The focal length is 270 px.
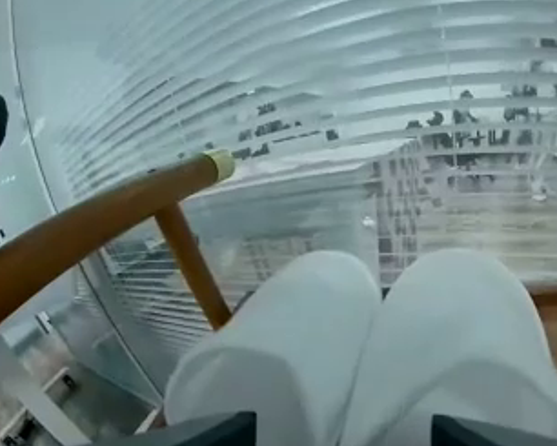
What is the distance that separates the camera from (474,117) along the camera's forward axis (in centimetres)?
22.4

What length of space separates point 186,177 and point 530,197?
0.317 m

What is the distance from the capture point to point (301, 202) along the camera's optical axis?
14.01 inches

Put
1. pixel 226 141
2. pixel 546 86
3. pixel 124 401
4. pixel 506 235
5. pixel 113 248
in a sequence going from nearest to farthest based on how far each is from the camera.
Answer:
pixel 546 86 < pixel 506 235 < pixel 226 141 < pixel 113 248 < pixel 124 401

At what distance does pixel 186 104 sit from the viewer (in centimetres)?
38.7

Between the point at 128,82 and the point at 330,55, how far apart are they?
1.095 ft

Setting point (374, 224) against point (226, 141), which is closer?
point (374, 224)

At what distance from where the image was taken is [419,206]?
11.05 inches

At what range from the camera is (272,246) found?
0.405 m

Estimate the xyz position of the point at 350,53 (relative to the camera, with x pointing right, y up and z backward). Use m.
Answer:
(0.066, 0.177, -0.265)

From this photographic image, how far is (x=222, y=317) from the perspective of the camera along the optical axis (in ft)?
0.669

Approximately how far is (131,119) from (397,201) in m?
0.435

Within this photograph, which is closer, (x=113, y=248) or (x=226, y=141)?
(x=226, y=141)

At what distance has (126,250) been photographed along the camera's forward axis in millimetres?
634

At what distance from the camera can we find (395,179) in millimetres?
286

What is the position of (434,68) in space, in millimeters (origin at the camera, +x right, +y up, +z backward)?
(140, 156, -230)

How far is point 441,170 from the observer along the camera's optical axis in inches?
10.10

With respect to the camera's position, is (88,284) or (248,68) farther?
(88,284)

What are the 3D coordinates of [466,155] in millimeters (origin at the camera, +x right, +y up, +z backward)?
(183, 76, -238)

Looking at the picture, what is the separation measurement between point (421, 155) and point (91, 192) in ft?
2.139

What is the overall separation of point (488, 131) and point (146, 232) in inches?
23.92

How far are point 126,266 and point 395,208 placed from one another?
63.2cm

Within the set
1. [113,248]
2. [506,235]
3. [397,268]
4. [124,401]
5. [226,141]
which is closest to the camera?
[506,235]
